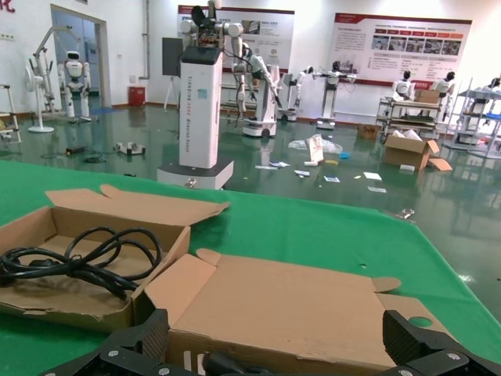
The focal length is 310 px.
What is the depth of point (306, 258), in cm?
52.3
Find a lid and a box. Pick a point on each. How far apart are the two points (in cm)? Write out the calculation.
Lid: at (133, 205), depth: about 61.3 cm
Box: at (63, 299), depth: about 38.1 cm
Gap in the image plane: about 10.6 cm
Depth gap = 61.3 - 38.1 = 23.2 cm
Total distance = sqrt(gap in the image plane^2 + depth gap^2) = sqrt(10.6^2 + 23.2^2) = 25.5 cm
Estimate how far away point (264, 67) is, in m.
5.348
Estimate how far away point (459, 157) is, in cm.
549.2
